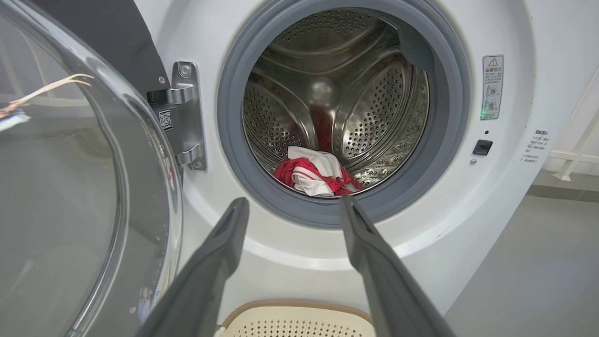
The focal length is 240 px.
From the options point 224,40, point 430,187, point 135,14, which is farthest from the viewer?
point 430,187

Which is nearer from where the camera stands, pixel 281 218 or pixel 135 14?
pixel 135 14

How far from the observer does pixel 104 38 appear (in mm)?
149

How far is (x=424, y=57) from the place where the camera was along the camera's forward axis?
28.2cm

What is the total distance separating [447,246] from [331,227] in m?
0.186

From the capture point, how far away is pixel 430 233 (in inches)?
14.22

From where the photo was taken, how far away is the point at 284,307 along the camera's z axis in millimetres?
405

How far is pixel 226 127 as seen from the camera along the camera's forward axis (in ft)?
0.933

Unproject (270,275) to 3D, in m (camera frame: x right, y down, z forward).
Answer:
(-0.047, 0.175, 0.391)

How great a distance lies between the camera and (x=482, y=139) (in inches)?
11.79

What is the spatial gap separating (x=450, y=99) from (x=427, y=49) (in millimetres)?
66

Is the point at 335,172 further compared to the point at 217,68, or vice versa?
the point at 335,172

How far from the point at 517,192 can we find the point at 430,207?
118 millimetres

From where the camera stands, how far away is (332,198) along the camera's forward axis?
0.403 m

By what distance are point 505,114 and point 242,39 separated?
0.327 metres

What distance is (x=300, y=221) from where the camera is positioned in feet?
1.173

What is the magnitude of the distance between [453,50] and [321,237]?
0.303m

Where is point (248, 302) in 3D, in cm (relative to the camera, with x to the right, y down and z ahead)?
(-8.6, 22.6, 40.0)

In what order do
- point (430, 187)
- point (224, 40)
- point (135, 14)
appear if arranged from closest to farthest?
point (135, 14) → point (224, 40) → point (430, 187)

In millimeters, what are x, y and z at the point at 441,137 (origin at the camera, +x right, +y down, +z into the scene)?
(184, -40, 301)

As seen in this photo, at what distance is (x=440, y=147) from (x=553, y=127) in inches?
5.37

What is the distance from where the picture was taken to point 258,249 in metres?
0.371

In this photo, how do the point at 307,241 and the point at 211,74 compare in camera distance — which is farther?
the point at 307,241
